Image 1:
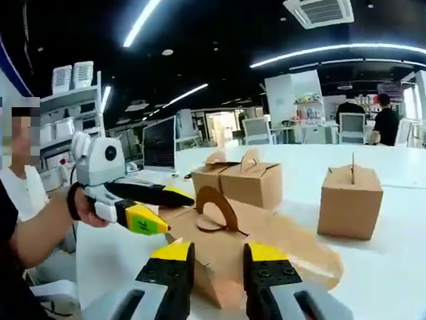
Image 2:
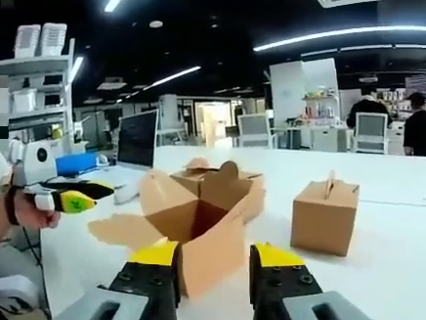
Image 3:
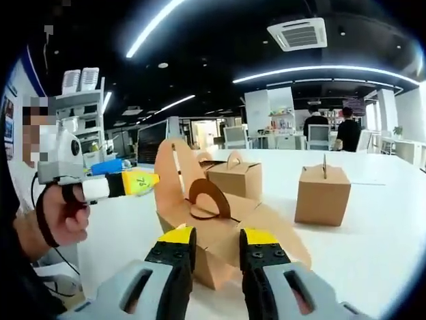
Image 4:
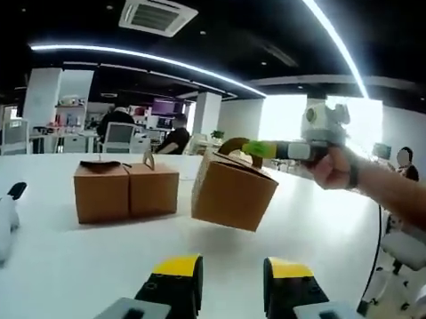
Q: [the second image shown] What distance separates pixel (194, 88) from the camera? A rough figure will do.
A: 5.2 metres.
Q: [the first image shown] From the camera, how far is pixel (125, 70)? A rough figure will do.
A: 3.0 metres.
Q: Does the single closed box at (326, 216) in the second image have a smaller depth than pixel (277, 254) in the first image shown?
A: No.
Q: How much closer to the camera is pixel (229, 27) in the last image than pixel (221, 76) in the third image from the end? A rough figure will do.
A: 2.7 metres.
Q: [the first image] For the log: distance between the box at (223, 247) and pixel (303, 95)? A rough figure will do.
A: 4.3 metres.
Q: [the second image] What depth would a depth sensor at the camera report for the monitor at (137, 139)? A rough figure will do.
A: 0.9 metres.
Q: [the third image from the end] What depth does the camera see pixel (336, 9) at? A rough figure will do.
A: 2.1 metres.
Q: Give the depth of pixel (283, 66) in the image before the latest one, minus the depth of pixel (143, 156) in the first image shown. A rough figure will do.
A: 1.8 metres.
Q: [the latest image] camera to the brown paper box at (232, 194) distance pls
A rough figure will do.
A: 0.2 metres.
